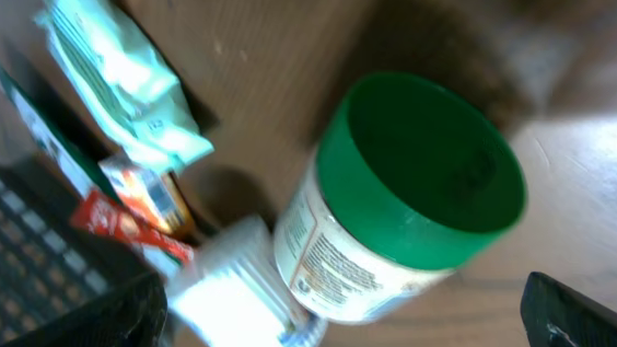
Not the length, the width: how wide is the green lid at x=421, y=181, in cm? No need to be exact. 6 cm
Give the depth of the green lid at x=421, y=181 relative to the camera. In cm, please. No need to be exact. 10 cm
